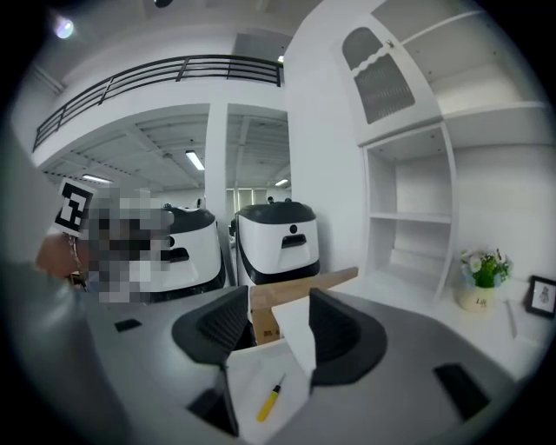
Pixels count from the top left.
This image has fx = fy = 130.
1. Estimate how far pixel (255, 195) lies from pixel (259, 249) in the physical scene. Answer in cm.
542.2 centimeters
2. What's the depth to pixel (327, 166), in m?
0.912 meters
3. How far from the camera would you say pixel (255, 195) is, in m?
5.867 meters
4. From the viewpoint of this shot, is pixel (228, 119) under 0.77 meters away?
no
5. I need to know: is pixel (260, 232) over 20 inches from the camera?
yes
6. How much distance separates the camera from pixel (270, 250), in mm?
708 millimeters
